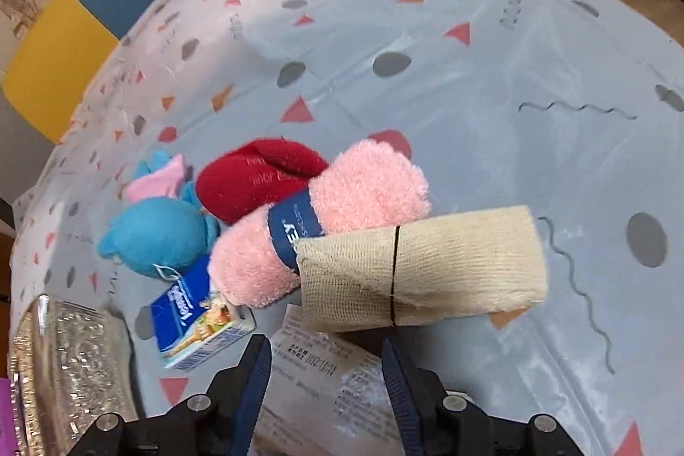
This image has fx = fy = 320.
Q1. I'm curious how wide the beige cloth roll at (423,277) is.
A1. Approximately 1.7 in

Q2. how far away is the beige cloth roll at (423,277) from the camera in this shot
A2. Approximately 4.6 in

